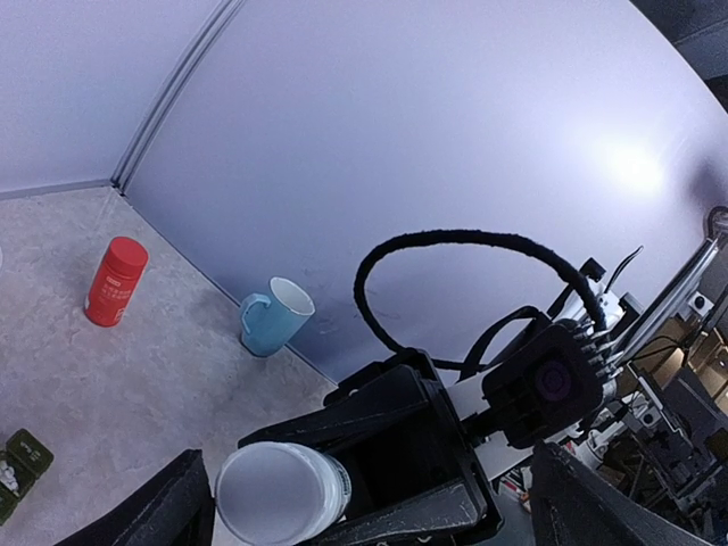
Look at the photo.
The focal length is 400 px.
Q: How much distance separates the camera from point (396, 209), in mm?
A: 695mm
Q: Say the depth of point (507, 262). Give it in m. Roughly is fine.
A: 0.69m
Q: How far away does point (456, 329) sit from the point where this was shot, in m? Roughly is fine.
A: 0.73m
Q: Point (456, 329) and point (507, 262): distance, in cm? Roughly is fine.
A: 16cm
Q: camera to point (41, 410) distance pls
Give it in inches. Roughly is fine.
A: 11in
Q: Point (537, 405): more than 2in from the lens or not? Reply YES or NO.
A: YES
